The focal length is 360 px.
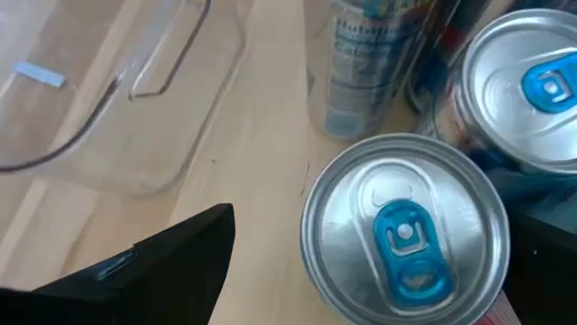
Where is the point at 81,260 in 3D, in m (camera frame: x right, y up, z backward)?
(-0.124, -0.059, -0.227)

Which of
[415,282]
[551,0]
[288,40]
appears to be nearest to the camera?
[415,282]

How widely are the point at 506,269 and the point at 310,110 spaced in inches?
6.28

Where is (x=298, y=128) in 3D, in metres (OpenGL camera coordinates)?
(0.007, 0.023, -0.242)

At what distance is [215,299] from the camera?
96 mm

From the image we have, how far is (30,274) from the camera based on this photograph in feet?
0.746

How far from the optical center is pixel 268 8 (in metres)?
0.269

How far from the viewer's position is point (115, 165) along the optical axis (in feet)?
0.794

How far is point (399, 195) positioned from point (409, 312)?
0.091ft

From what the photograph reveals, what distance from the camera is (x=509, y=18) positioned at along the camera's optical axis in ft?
0.349

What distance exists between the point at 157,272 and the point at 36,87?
25.5cm

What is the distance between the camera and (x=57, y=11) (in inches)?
10.99

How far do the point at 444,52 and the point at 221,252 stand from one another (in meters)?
0.142

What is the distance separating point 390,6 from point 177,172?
17.1 centimetres

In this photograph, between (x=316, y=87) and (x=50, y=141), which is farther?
(x=50, y=141)

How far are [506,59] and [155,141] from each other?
20.8 cm

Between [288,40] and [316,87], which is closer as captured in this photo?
[316,87]

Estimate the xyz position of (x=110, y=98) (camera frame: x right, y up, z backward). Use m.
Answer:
(-0.121, 0.044, -0.256)

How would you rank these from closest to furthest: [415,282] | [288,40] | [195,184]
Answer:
1. [415,282]
2. [195,184]
3. [288,40]

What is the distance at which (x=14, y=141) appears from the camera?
0.252m

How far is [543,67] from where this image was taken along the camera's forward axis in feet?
0.330

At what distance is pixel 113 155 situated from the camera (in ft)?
0.801
